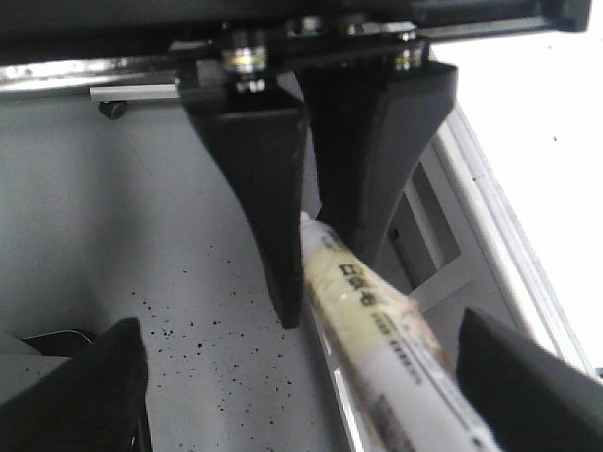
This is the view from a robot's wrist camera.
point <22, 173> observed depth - 45.4 in
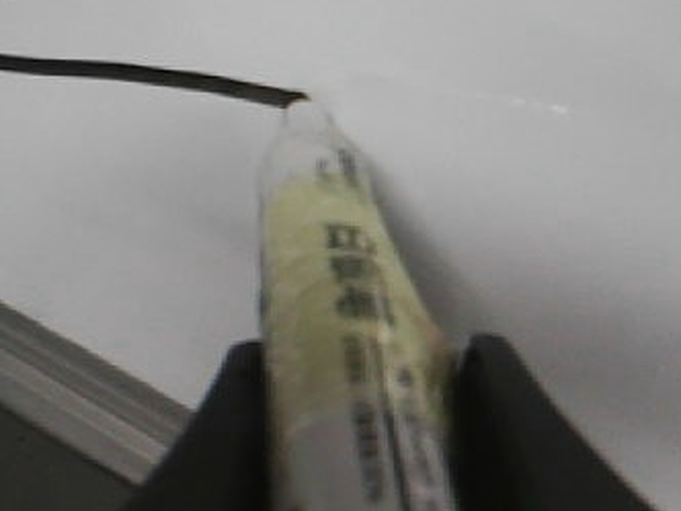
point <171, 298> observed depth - 7.2 in
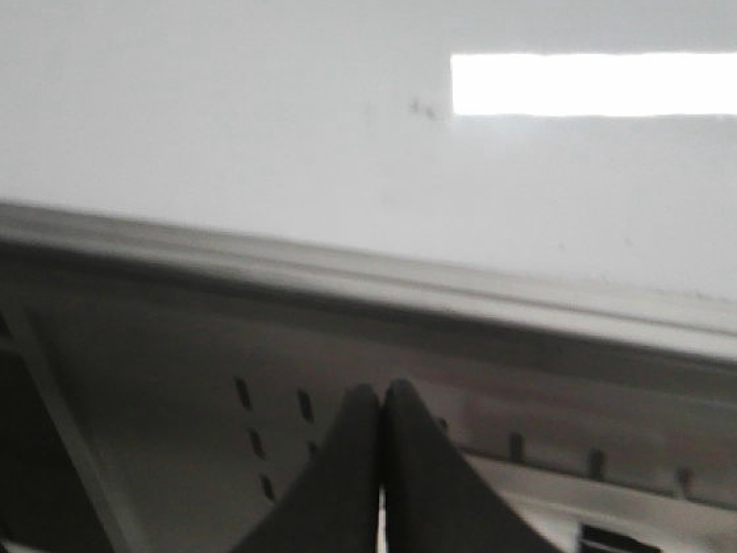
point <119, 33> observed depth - 11.8 in
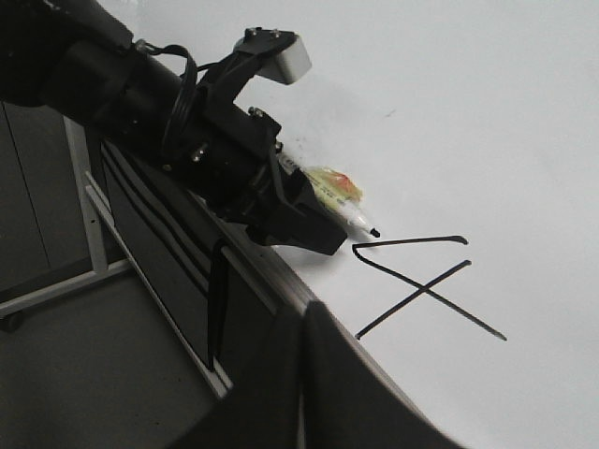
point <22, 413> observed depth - 42.9 in
